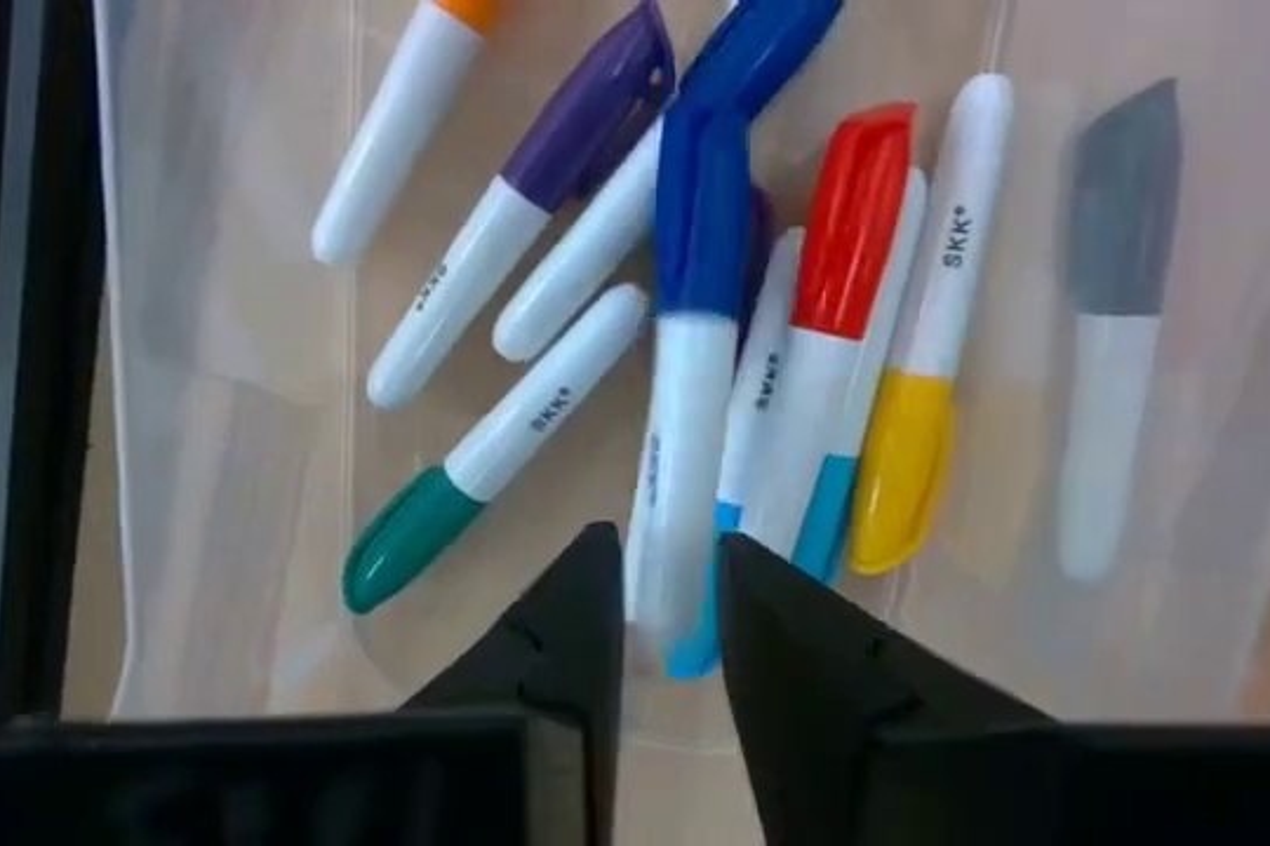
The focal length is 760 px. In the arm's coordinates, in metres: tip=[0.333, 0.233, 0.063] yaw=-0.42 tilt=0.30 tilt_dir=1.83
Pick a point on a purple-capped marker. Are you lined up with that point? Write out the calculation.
Purple-capped marker: pixel (518, 198)
Where the gripper would land: (679, 553)
Gap right in the picture ≈ -0.031 m
Gap up in the picture ≈ 0.056 m
Picture right, in the arm's axes = (cos(yaw), sin(yaw)) = (cos(-0.42), sin(-0.42)) = (0.913, -0.408)
Picture up, in the arm's axes = (-sin(yaw), cos(yaw)) = (0.408, 0.913)
Move = gap right × picture right + gap up × picture up = -0.031 × (0.913, -0.408) + 0.056 × (0.408, 0.913) = (-0.005, 0.064) m
New position = tip + move = (0.333, 0.233) + (-0.005, 0.064) = (0.328, 0.297) m
Length of the move = √((-0.005)² + 0.064²) = 0.064 m
Lined up (within 0.02 m)? 0.064 ≥ 0.02, so no
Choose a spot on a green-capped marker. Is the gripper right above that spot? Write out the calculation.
Green-capped marker: pixel (499, 478)
Where the gripper would land: (679, 553)
Gap right in the picture ≈ -0.036 m
Gap up in the picture ≈ 0.006 m
Picture right, in the arm's axes = (cos(yaw), sin(yaw)) = (cos(-0.42), sin(-0.42)) = (0.913, -0.408)
Picture up, in the arm's axes = (-sin(yaw), cos(yaw)) = (0.408, 0.913)
Move = gap right × picture right + gap up × picture up = -0.036 × (0.913, -0.408) + 0.006 × (0.408, 0.913) = (-0.030, 0.020) m
New position = tip + move = (0.333, 0.233) + (-0.030, 0.020) = (0.303, 0.253) m
Length of the move = √((-0.030)² + 0.020²) = 0.036 m
Lined up (within 0.02 m)? 0.036 ≥ 0.02, so no
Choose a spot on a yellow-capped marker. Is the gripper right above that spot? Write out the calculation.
Yellow-capped marker: pixel (927, 332)
Where the gripper would land: (679, 553)
Gap right in the picture ≈ 0.040 m
Gap up in the picture ≈ 0.033 m
Picture right, in the arm's axes = (cos(yaw), sin(yaw)) = (cos(-0.42), sin(-0.42)) = (0.913, -0.408)
Picture up, in the arm's axes = (-sin(yaw), cos(yaw)) = (0.408, 0.913)
Move = gap right × picture right + gap up × picture up = 0.040 × (0.913, -0.408) + 0.033 × (0.408, 0.913) = (0.050, 0.014) m
New position = tip + move = (0.333, 0.233) + (0.050, 0.014) = (0.383, 0.247) m
Length of the move = √(0.050² + 0.014²) = 0.052 m
Lined up (within 0.02 m)? 0.052 ≥ 0.02, so no
